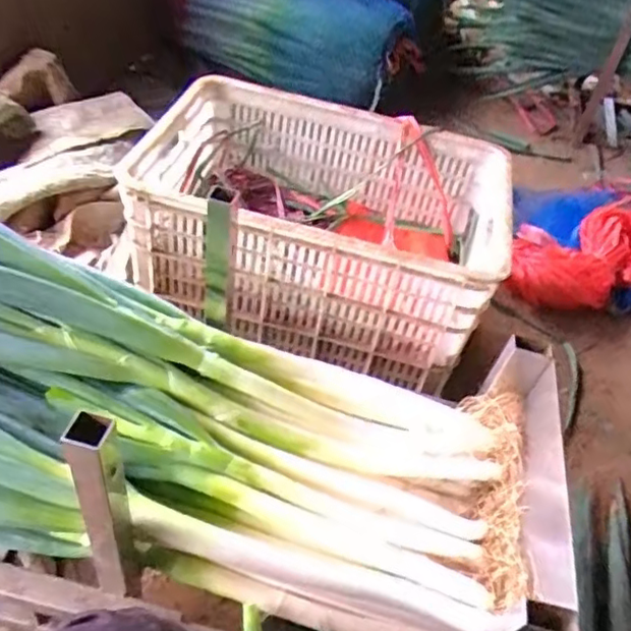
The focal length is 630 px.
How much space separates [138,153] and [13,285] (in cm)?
29.9

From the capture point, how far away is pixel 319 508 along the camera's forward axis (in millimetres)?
580

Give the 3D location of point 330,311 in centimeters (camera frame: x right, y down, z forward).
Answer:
(2.0, -0.5, 86.9)

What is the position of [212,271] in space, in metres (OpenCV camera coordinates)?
(-0.112, -0.048, 0.684)

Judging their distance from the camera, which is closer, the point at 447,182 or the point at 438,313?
the point at 438,313

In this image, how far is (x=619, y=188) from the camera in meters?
1.481

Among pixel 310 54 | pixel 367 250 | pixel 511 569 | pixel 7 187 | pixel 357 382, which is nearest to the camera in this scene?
pixel 511 569

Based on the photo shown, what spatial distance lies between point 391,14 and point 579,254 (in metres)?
0.623

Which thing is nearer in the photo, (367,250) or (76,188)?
(367,250)

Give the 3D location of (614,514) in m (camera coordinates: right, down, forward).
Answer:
(0.419, 0.279, 0.883)

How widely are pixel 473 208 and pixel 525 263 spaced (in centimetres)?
24.2

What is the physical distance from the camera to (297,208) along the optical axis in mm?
1065

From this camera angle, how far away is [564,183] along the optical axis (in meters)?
1.438

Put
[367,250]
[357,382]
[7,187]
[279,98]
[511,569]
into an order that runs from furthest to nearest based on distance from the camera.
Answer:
[7,187], [279,98], [367,250], [357,382], [511,569]

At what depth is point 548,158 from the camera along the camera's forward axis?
1.563 meters

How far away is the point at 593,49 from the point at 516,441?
1.419 meters

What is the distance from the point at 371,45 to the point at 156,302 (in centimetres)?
84.6

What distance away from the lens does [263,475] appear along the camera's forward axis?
0.571 metres

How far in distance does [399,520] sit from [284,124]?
2.156 ft

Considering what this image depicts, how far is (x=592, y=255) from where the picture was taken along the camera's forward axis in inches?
47.49

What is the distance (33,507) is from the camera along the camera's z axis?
0.515 metres

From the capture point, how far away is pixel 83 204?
1082mm

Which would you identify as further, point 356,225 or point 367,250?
point 356,225
